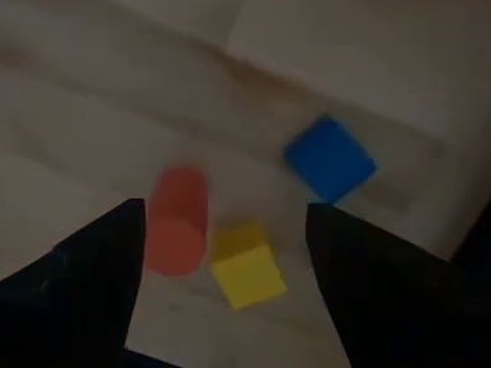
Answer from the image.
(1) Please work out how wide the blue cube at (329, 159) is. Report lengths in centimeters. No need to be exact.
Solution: roughly 4 centimeters
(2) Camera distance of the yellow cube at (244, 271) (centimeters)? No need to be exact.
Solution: Its depth is about 21 centimeters.
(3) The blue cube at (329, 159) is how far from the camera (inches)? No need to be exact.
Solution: It's 8 inches away.
